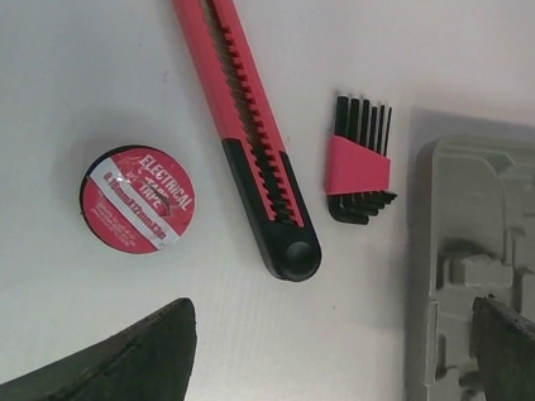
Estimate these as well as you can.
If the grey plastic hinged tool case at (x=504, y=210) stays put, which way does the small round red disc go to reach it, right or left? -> right
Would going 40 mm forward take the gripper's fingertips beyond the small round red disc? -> no
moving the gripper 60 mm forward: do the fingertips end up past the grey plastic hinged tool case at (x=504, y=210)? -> no
